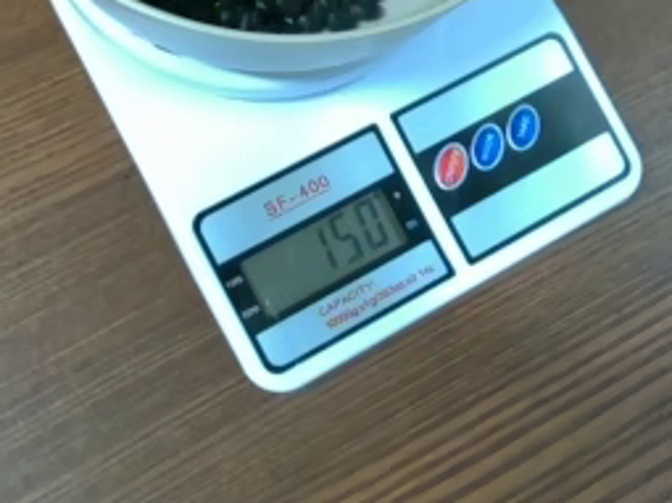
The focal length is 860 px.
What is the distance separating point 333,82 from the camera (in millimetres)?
268

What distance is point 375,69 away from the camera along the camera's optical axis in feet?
0.911

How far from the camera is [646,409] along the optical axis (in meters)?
0.298

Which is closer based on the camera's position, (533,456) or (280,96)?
(280,96)

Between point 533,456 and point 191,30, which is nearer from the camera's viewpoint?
point 191,30

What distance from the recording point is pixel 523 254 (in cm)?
28.5

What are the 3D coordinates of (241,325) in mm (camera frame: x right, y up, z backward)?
(-30, -22, -267)

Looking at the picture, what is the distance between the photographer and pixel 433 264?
0.915ft

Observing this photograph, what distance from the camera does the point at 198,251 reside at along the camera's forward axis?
0.266 m

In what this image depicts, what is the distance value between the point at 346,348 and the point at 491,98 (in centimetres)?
9.6

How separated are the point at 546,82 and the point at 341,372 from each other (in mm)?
119

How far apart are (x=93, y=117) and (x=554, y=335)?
17.5cm

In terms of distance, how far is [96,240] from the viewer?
11.11 inches

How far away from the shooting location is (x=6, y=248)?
27.8 cm

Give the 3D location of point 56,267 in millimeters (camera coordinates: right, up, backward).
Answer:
(-92, -5, -280)

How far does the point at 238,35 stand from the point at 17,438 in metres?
0.155

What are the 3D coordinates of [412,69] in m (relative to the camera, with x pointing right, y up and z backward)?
(0.025, 0.060, -0.280)

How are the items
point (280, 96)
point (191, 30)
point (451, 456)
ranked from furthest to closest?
point (451, 456) > point (280, 96) > point (191, 30)

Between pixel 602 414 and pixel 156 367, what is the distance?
5.88 inches

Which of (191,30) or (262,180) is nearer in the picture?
(191,30)

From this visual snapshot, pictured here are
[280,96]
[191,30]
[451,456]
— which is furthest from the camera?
[451,456]

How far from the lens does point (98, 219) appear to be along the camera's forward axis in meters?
0.283

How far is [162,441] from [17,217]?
87 millimetres
